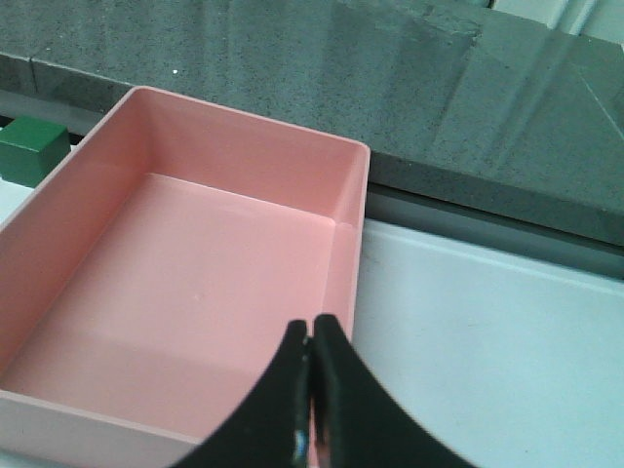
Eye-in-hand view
what is distance of the surface at (526, 232) to the camera
1. 31.5 cm 2. 96.2 cm 3. 168.1 cm 4. 55.1 cm

4.

is the surface at (88, 453) behind the surface at (145, 377) depth-wise
1. No 2. Yes

1.

Q: distance between the surface at (97, 31) and the surface at (145, 377)?
1. 15.6 cm 2. 64.3 cm 3. 40.1 cm 4. 25.0 cm

3.

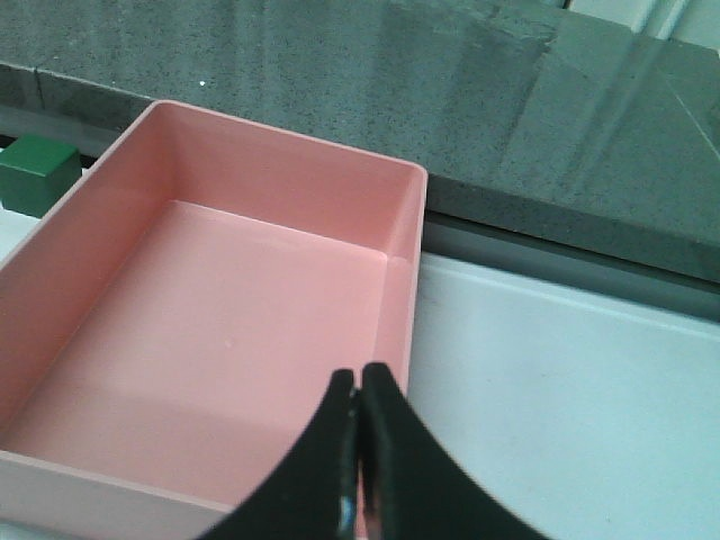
what is distance of the surface at (83, 363) to the camera
1. 38.9 cm 2. 62.3 cm 3. 24.3 cm 4. 99.9 cm

1.

is the surface at (366, 71) behind the surface at (683, 240) depth-wise
1. Yes 2. No

1.

Q: distance between the surface at (345, 515) and the surface at (683, 240)?
1. 53.4 cm 2. 167.4 cm 3. 296.3 cm 4. 94.6 cm

1.

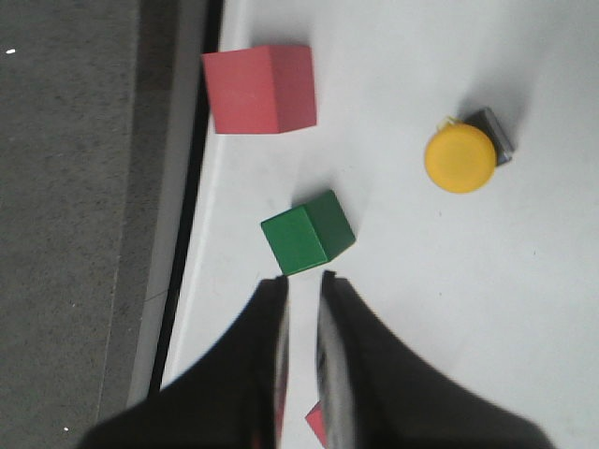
what is distance of the surface at (504, 93) to the camera
1. 29.3 cm 2. 48.1 cm

1.

is the surface at (367, 22) behind the surface at (218, 344) depth-wise
1. Yes 2. No

1.

Q: distance between the surface at (218, 344) and the surface at (391, 151)?
1. 81.7 cm 2. 39.9 cm 3. 27.9 cm 4. 57.1 cm

3.

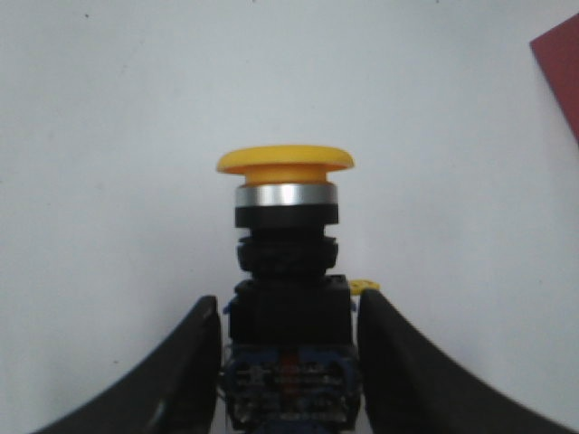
what is distance of the surface at (46, 407) to the camera
1. 16.8 cm 2. 27.6 cm

1.

is the surface at (237, 165) behind the surface at (251, 113) depth-wise
1. No 2. Yes

1.

Q: distance between the surface at (317, 288) and the surface at (237, 165)?
1. 0.8 cm 2. 0.4 cm 3. 1.7 cm 4. 3.6 cm

4.

